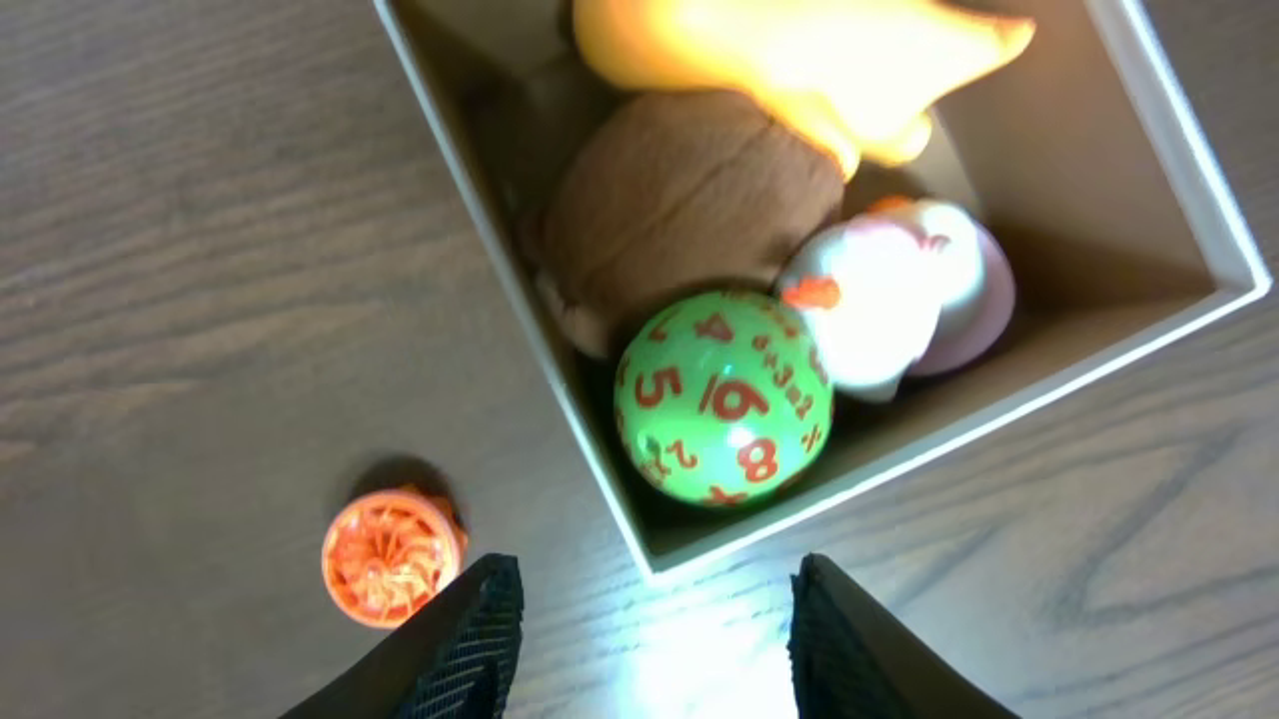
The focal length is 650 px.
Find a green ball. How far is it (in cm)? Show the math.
Pixel: (722, 396)
Edges: (680, 301), (762, 497)
Size in pixels = √((762 - 680)² + (497 - 301)²) = 212 px
Real size ≈ 6.0 cm
Distance = focal length × real size / size in pixels = 650 × 6.0 / 212 = 18.4 cm
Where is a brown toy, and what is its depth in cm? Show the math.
Pixel: (700, 190)
Edges: (568, 334), (767, 116)
Size in pixels = √((767 - 568)² + (334 - 116)²) = 295 px
Real size ≈ 9.3 cm
Distance = focal length × real size / size in pixels = 650 × 9.3 / 295 = 20.5 cm
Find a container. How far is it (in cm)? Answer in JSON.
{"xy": [1068, 152], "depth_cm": 21.5}
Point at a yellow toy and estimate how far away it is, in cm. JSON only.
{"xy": [846, 62], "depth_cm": 20.8}
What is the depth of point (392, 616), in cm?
24.7
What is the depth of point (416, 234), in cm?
27.1
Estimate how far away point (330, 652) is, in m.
0.270
